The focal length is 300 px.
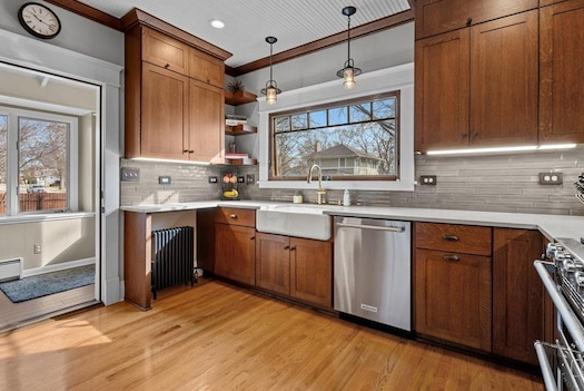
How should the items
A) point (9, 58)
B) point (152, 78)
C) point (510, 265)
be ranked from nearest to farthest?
point (510, 265) < point (9, 58) < point (152, 78)

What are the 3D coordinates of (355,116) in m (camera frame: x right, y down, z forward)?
(0.69, -0.86, 3.22)

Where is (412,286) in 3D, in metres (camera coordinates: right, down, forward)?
(0.88, 0.66, 2.22)

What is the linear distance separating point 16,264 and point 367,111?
176 inches

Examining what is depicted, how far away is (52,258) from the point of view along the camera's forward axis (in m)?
4.07

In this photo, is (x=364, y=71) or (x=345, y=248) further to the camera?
(x=364, y=71)

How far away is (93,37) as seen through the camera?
277 centimetres

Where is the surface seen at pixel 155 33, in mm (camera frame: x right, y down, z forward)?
(-1344, -1595, 2929)

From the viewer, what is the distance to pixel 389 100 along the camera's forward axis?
2961mm

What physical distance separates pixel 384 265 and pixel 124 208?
2479 millimetres

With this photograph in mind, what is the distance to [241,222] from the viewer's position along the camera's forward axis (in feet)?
10.6

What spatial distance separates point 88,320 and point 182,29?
9.37 feet

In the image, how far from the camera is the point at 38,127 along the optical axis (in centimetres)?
411

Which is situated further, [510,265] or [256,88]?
[256,88]

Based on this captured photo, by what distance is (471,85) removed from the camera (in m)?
2.15

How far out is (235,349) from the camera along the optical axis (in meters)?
2.16

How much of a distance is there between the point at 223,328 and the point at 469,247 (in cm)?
192

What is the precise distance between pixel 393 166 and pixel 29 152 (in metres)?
4.63

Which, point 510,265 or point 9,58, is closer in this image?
point 510,265

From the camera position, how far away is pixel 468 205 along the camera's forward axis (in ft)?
8.20

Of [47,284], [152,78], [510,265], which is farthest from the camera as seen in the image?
[47,284]

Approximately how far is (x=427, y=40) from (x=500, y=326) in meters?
2.09

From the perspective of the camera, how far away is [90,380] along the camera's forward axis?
6.01 ft
